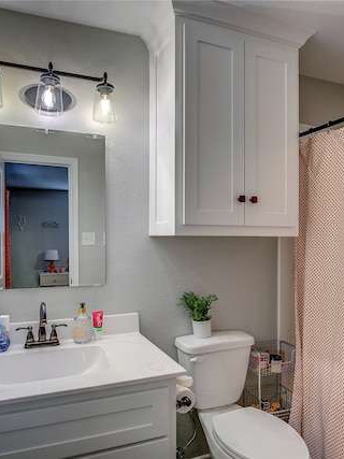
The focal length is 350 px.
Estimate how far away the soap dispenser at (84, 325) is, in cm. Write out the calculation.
Edges: (82, 302), (83, 343)
Actual size: about 18.8 cm
Apparent size = sqrt((83 - 82)^2 + (343 - 302)^2) = 41 px
Depth = focal length * actual size / apparent size = 350 * 18.8 / 41 = 160.5 cm
